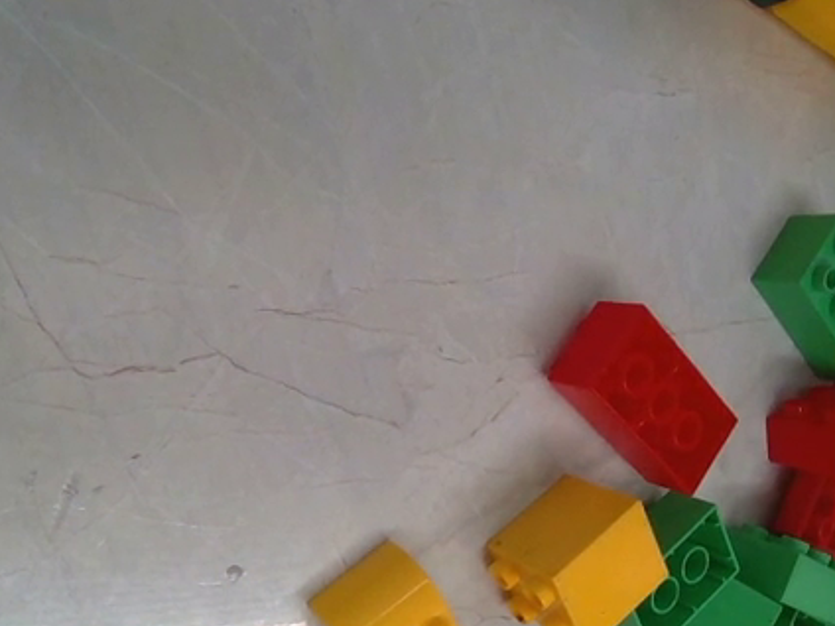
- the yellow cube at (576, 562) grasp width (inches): 2.1
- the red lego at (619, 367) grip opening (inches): 1.4
